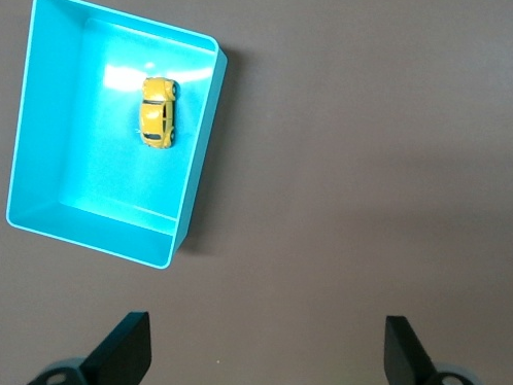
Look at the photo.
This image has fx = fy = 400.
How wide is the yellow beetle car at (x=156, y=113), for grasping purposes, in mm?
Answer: My estimate is 48 millimetres.
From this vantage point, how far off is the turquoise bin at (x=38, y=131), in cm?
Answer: 56.7 centimetres.
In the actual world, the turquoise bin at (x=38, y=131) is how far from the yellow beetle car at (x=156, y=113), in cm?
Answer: approx 16.8 centimetres
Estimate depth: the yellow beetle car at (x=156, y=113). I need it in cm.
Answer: 58.0 centimetres from the camera.
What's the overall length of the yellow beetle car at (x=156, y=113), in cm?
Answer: 10.3 centimetres.
